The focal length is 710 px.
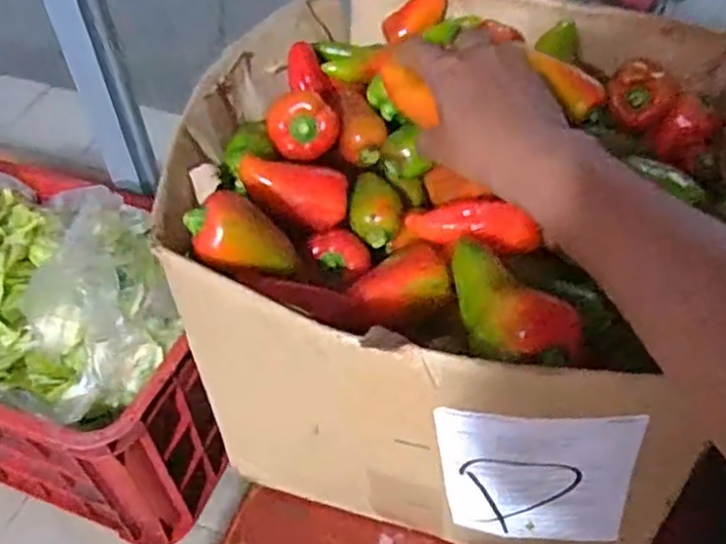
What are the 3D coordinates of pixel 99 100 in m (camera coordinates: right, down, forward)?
(-0.332, -0.216, 0.894)

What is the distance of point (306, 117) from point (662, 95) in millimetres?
257

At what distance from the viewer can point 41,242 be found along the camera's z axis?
0.887m

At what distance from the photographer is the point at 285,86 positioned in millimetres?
565

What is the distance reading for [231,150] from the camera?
49.2 cm

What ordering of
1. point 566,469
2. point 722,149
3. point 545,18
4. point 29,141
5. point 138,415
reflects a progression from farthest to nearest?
1. point 29,141
2. point 138,415
3. point 545,18
4. point 722,149
5. point 566,469

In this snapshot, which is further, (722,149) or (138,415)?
(138,415)

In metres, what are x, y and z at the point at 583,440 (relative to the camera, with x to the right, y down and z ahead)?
(0.113, 0.087, 0.363)

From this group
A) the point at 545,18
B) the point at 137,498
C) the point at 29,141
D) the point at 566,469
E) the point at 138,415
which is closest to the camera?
the point at 566,469

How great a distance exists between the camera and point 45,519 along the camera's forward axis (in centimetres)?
95.4

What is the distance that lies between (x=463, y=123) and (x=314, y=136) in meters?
0.138

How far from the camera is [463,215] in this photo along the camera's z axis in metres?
0.432

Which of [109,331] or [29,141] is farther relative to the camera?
[29,141]

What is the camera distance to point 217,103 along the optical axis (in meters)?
0.505

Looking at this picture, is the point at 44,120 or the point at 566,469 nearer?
the point at 566,469

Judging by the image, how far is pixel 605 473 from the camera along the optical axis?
39.3 cm

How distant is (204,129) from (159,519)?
0.626 metres

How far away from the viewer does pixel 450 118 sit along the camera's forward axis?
385 mm

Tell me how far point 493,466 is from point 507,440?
0.121ft

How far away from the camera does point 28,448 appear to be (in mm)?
848

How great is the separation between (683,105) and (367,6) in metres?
0.269

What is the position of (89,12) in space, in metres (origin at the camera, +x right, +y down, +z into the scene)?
(-0.315, -0.299, 0.821)

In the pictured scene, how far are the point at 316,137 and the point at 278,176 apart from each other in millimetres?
46
